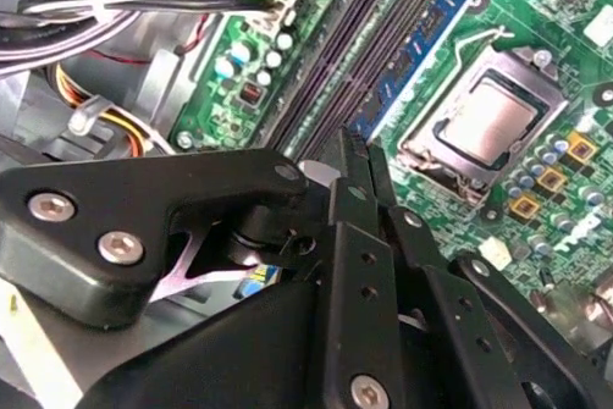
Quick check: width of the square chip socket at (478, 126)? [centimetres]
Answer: I'd say 6.6 cm.
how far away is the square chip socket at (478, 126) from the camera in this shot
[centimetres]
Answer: Close to 21.3 cm.
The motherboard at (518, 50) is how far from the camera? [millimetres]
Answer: The depth is 197 mm.
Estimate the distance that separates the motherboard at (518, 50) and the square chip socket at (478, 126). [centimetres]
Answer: My estimate is 3.5 cm.
